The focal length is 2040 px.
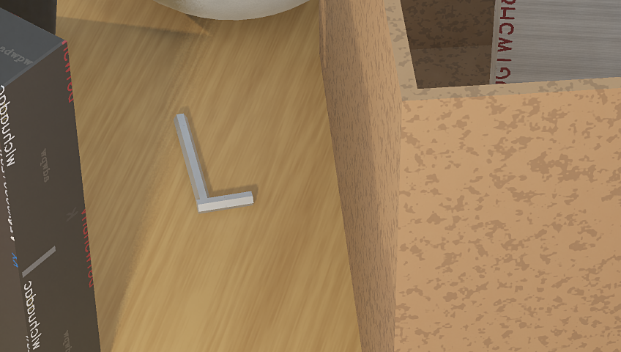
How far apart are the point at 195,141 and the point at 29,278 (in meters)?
0.204

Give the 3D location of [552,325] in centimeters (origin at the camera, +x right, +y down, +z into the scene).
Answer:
(8.6, 5.3, 72.0)

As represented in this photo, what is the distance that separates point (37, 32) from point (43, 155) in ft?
0.153

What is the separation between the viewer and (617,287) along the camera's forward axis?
71.0 centimetres

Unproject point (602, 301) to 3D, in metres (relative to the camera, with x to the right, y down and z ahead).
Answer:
(0.102, 0.044, 0.714)

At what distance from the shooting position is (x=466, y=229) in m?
0.685

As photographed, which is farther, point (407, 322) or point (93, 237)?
point (93, 237)

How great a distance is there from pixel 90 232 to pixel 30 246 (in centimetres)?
15.2

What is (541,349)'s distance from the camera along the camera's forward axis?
72.8 centimetres

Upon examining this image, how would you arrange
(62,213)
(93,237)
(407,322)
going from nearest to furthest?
(407,322), (62,213), (93,237)

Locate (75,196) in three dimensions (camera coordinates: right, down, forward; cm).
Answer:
(-9.0, 0.8, 77.9)

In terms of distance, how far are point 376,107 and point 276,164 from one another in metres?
0.226

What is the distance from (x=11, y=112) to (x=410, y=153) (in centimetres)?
15.3

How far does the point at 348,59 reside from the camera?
32.99 inches

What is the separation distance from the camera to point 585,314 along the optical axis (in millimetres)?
718

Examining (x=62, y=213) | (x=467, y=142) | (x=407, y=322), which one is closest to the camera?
(x=467, y=142)

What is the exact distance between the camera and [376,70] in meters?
0.725

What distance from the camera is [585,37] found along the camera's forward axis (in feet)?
2.848

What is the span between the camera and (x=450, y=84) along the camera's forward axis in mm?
990

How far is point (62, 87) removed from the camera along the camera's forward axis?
742 mm

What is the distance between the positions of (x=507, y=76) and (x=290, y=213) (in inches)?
4.72

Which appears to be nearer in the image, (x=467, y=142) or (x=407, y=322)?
(x=467, y=142)
